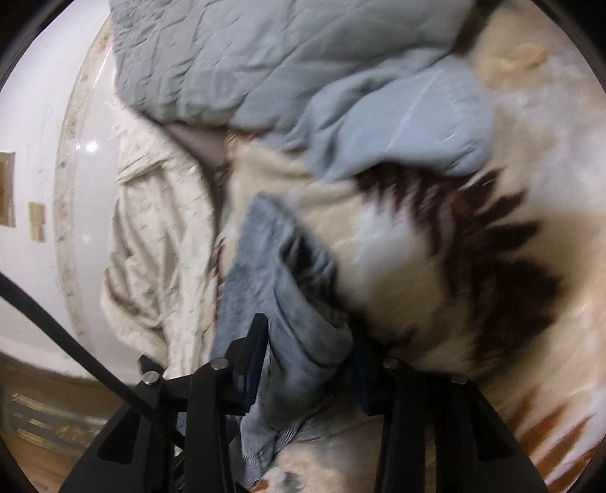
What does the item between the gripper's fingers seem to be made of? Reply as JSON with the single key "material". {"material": "fabric"}
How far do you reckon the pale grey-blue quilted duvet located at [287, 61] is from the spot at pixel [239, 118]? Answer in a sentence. That's roughly 8.2 cm.
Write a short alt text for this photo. A robot gripper reaches toward crumpled cloth on a patterned blanket, with other bedding nearby.
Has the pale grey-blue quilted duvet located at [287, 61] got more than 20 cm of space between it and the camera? No
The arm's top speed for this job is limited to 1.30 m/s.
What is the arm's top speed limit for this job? The arm's top speed is limited to 1.30 m/s.
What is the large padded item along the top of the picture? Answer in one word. Quilt
